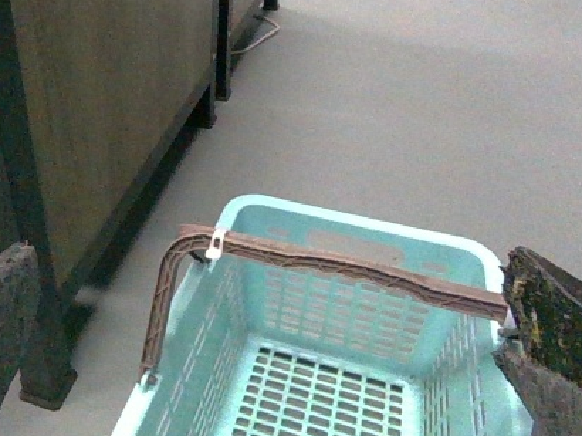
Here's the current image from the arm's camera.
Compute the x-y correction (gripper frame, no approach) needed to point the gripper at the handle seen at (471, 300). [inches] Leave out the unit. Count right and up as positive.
[6.3, -8.0]
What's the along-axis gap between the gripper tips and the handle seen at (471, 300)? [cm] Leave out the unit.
19.0
